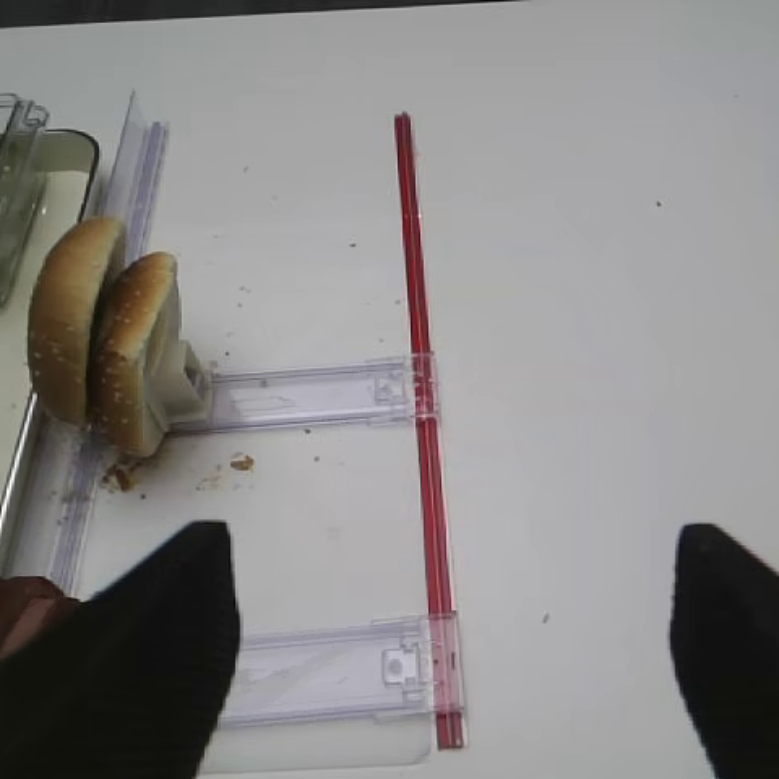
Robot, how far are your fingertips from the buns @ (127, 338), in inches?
9.7 inches
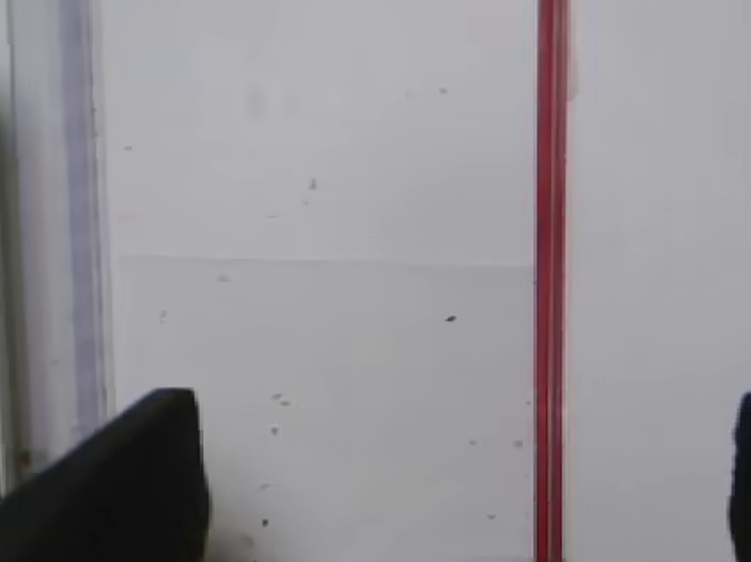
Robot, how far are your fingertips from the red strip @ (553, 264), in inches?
7.6 inches
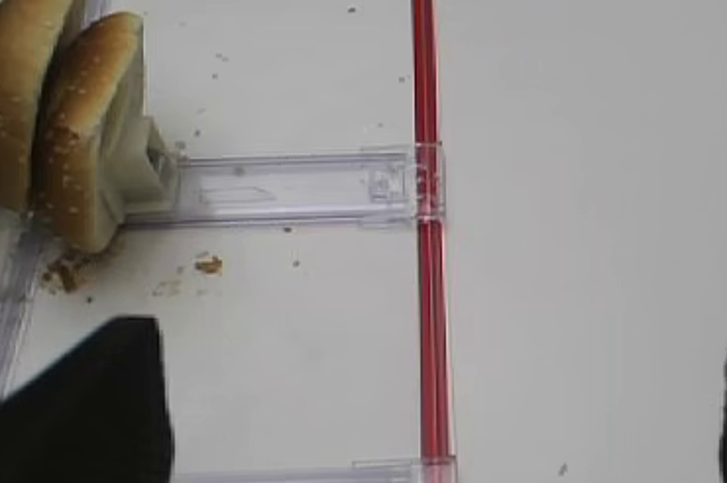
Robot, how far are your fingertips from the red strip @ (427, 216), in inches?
11.2 inches
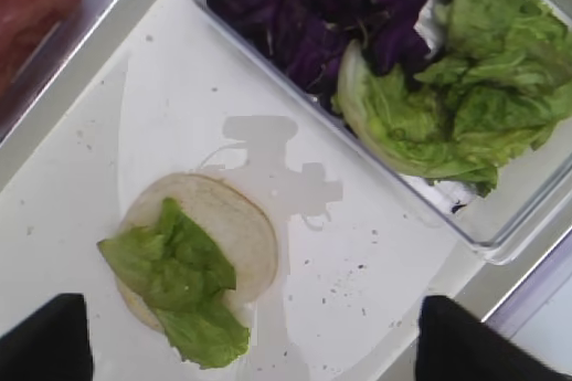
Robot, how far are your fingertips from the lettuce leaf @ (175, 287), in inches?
6.6 inches
